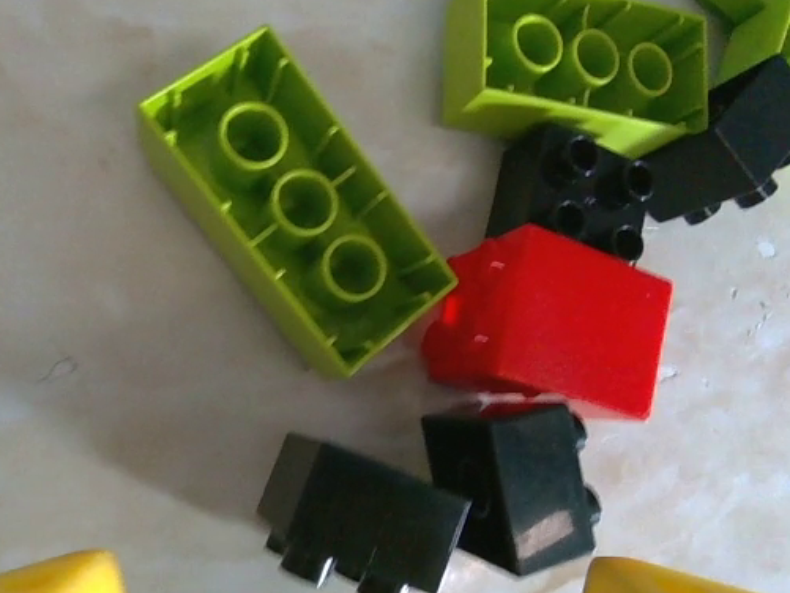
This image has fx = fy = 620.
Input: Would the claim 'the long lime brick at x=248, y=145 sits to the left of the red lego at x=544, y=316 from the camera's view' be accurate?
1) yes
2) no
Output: 1
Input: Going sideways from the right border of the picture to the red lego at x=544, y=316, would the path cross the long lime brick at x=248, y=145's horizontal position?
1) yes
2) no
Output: 2
